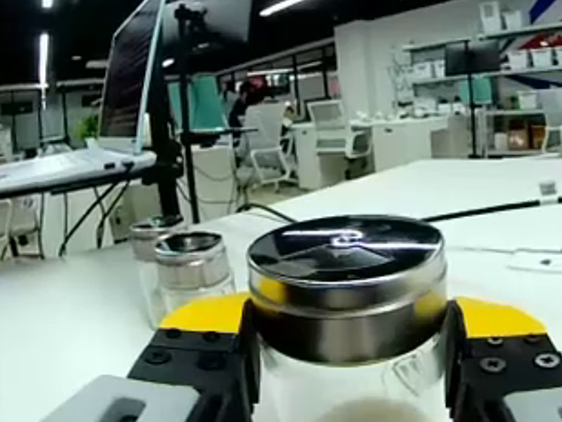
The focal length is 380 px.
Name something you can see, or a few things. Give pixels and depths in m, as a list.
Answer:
- shiny metal lid (348, 319): 0.087 m

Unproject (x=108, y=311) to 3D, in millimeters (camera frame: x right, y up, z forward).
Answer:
(-166, -103, 333)

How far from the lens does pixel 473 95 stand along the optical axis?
330.0cm

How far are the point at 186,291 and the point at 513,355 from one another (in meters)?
0.183

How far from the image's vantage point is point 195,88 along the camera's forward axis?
5.817ft

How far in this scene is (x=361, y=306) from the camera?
0.285 ft

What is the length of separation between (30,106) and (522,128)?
6775 mm

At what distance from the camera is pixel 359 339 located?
88 mm

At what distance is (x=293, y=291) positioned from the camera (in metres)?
0.092

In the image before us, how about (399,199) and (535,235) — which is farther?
(399,199)

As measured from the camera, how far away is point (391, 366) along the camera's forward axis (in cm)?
9.1

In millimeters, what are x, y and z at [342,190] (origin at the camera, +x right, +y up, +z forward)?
(123, 41, 756)

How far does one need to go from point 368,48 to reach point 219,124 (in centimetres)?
401.3

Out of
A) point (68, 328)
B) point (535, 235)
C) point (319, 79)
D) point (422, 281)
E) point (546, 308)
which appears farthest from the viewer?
point (319, 79)

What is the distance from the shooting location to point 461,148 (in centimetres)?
367.5

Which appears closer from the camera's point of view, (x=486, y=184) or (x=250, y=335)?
(x=250, y=335)

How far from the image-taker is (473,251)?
364mm

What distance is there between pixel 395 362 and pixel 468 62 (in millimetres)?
3935
